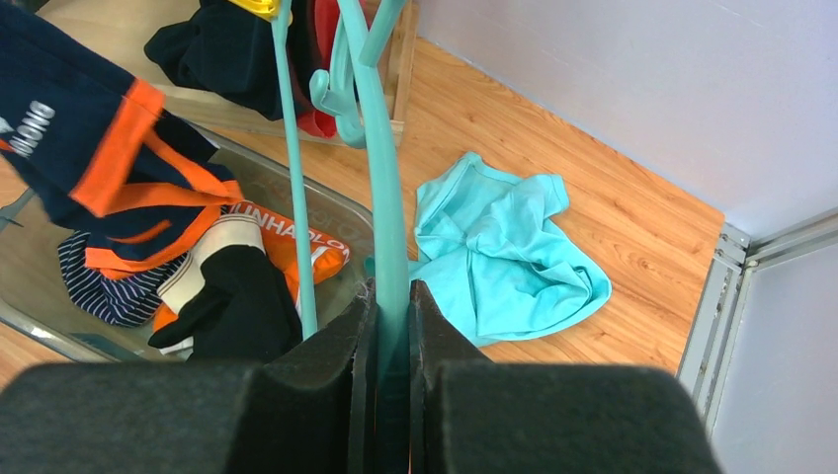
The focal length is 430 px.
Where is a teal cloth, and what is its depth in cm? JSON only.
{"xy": [516, 283], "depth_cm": 49.8}
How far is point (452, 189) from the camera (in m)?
0.528
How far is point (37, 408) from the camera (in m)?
0.032
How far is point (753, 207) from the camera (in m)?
0.601
